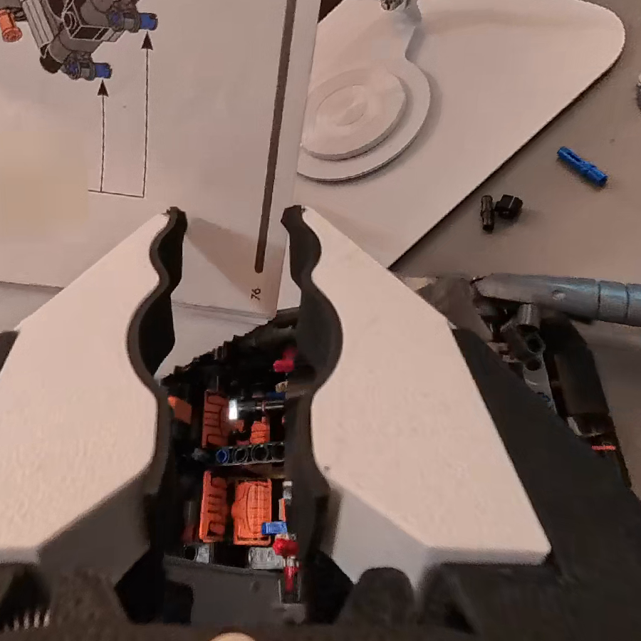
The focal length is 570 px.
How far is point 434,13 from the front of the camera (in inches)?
12.83

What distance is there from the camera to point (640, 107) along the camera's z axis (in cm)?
26.4

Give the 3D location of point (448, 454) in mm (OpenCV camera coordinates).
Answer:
(15, 17, 78)

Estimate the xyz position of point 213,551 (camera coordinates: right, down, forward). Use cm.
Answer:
(-4.1, 8.4, 21.5)

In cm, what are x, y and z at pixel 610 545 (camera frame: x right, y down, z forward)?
(3.1, 2.4, 7.1)

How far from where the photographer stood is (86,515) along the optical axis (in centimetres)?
6.5

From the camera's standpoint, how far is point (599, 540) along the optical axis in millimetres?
71

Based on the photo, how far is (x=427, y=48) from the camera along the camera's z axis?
31.7 cm

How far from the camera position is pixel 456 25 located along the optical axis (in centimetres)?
31.6

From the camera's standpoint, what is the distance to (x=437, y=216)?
0.893 ft

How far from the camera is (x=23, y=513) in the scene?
0.064 meters

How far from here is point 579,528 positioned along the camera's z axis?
7.2cm
